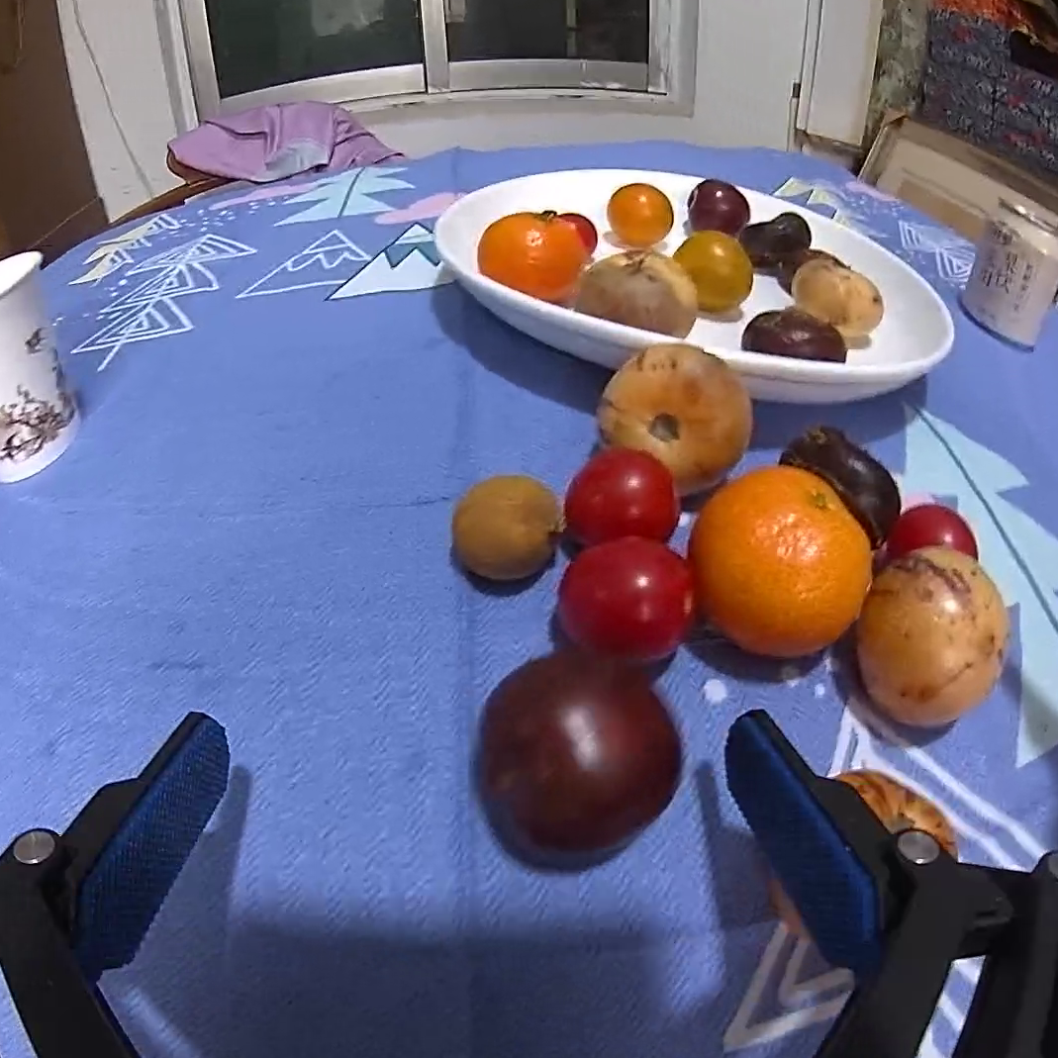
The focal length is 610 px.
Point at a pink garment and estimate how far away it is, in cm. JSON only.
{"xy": [277, 142], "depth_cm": 84.6}
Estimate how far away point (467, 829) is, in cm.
12.1
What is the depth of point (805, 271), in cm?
22.5
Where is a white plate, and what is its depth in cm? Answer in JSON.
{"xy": [915, 334], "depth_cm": 22.1}
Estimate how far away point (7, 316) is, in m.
0.168
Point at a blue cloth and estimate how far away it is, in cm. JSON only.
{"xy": [354, 995], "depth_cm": 9.6}
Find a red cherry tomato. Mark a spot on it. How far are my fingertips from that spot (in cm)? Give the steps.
Where the fingertips would meet: pixel (473, 709), depth: about 13.1 cm
Red cherry tomato: pixel (624, 601), depth: about 13.0 cm
Forward = object depth - fingertip depth = 13.0 - 13.1 = -0.1 cm
Right of the fingertips: about 3.3 cm
Down from the fingertips: about -2.4 cm
Distance = sqrt(forward^2 + right^2 + down^2) = sqrt((-0.1)^2 + 3.3^2 + (-2.4)^2) = 4.1 cm
